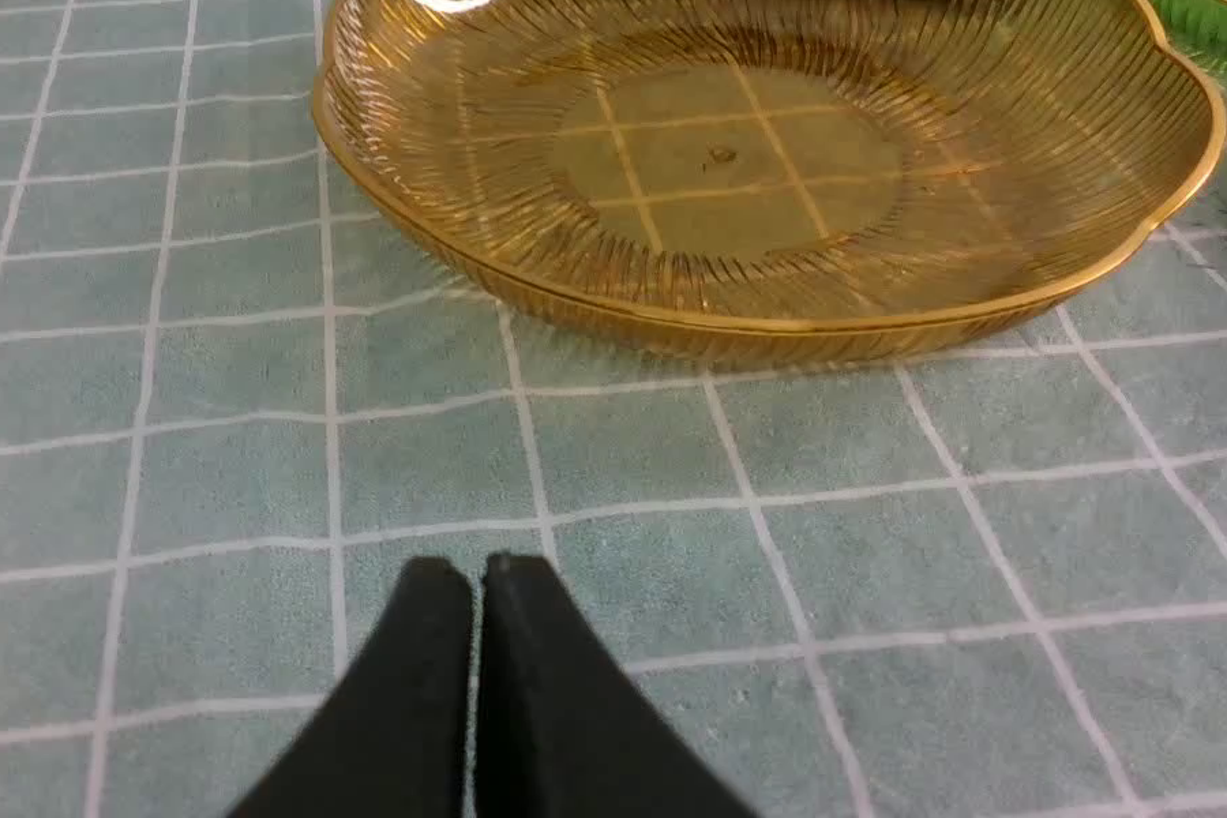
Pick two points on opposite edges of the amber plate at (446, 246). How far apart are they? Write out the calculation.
True size ≈ 23.4 cm
Edges: (325, 20), (1177, 210)
Apparent size = √((1177 − 325)² + (210 − 20)²) = 873 px
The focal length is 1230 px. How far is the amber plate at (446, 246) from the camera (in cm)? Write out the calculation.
Distance from the camera = focal length × true size / apparent size = 1230 × 23.4 / 873 = 33.0 cm
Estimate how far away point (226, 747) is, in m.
0.238
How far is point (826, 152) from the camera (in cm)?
37.9
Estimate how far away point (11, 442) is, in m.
0.300
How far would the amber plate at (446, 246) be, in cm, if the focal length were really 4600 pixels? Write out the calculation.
Distance from the camera = focal length × true size / apparent size = 4600 × 23.4 / 873 = 123.3 cm
